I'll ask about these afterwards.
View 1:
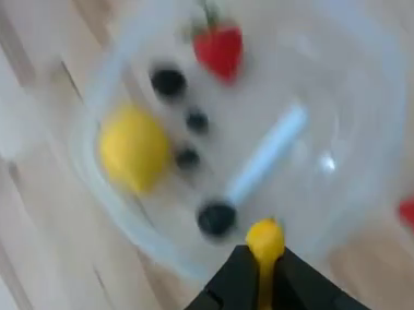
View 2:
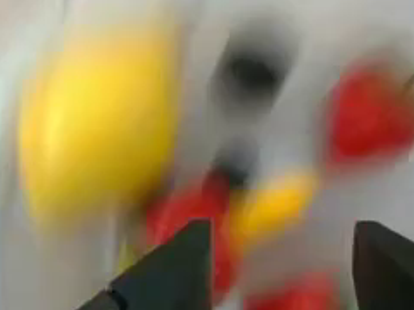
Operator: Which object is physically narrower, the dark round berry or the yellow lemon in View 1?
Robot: the dark round berry
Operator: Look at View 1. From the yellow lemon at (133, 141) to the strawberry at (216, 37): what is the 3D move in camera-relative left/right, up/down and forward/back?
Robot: right 5.1 cm, up 6.6 cm, forward 0.4 cm
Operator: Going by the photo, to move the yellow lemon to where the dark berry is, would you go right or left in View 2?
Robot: right
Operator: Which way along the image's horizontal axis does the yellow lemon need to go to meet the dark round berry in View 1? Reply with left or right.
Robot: right
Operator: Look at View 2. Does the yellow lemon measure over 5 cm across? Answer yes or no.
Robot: no
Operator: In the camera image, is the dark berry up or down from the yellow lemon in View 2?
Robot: up
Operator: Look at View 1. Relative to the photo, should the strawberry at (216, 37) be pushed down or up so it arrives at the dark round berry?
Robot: down
